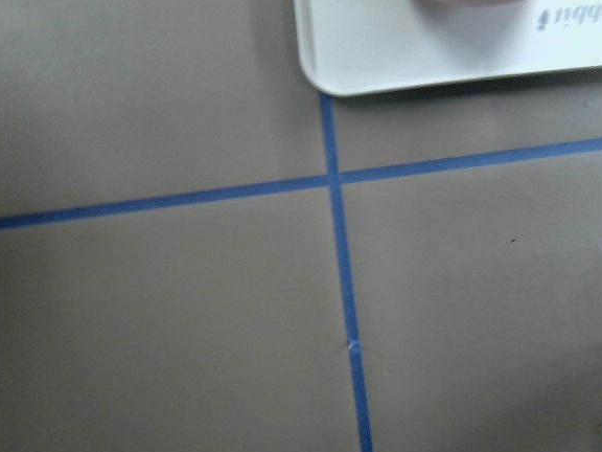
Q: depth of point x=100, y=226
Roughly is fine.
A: Approximately 405 millimetres
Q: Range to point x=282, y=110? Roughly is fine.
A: Approximately 397 millimetres
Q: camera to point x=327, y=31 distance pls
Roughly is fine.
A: Approximately 390 millimetres
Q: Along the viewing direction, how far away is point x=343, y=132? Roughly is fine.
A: Approximately 394 millimetres
